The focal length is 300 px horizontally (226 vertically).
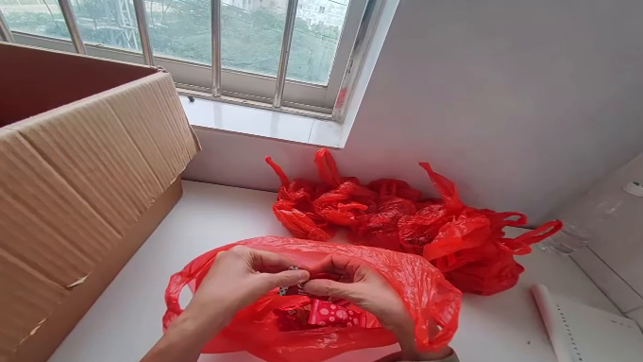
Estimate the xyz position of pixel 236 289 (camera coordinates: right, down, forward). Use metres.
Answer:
(-0.070, 0.118, 0.247)

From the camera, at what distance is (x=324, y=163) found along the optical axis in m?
0.534

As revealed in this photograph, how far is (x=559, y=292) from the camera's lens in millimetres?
599

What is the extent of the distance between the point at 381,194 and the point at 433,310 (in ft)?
1.004

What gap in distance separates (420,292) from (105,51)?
0.818 m

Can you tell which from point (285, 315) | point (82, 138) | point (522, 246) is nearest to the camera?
point (82, 138)

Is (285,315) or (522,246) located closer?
(285,315)

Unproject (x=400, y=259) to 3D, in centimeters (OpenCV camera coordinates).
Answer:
(8.6, 11.2, 32.2)

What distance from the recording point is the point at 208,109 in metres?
0.658

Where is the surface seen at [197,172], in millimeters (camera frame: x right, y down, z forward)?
(-253, -22, 614)

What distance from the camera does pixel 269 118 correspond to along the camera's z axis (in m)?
0.665

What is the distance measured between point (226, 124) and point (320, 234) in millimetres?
407

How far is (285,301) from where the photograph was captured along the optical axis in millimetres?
402

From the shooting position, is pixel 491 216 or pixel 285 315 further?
pixel 491 216

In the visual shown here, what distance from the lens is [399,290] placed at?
0.272 m

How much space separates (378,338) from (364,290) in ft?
0.241

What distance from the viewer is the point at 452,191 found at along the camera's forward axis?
47.2 centimetres

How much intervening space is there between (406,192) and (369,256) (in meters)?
0.291

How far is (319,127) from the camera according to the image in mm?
614

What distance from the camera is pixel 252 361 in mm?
309

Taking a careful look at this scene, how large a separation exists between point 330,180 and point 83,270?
14.86 inches

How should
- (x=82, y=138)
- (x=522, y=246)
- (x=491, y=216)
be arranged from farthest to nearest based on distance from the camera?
(x=491, y=216) → (x=522, y=246) → (x=82, y=138)
